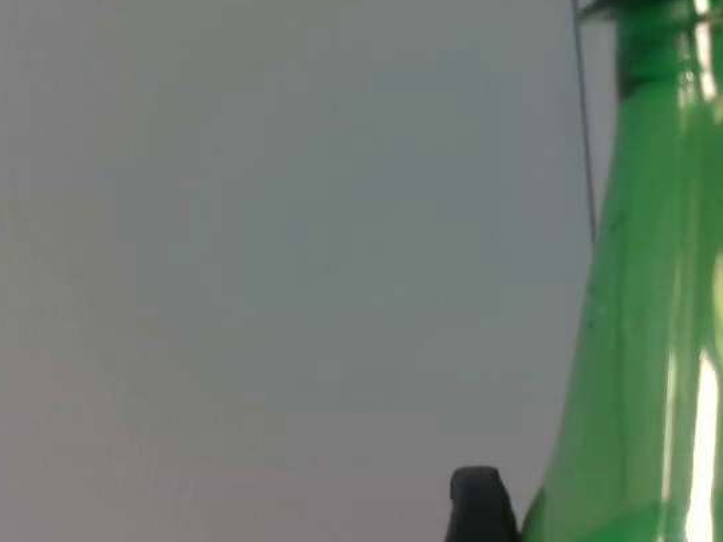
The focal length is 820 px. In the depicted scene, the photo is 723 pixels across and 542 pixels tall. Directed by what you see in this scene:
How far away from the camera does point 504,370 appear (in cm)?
31.8

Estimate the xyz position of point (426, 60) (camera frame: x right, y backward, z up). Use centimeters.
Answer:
(2.2, -27.7, 7.0)

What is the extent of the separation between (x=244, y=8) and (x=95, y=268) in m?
0.089

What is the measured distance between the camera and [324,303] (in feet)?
0.922

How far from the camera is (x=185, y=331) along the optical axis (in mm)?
263

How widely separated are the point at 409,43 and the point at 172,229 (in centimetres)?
9.8

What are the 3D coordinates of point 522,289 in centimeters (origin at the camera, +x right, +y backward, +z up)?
(6.2, -31.3, -0.7)

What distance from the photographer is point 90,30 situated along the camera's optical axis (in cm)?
23.5

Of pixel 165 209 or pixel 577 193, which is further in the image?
pixel 577 193

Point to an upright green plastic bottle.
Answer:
(680, 366)

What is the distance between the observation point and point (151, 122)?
24.7cm

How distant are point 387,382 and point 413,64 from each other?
111mm

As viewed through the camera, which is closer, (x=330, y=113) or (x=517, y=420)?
(x=330, y=113)

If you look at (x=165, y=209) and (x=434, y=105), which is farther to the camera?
(x=434, y=105)

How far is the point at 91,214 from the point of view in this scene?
0.245 metres

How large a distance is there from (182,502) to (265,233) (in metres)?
0.095

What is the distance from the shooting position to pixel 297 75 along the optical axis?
0.855 ft

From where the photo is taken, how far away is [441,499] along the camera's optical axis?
32.0 centimetres
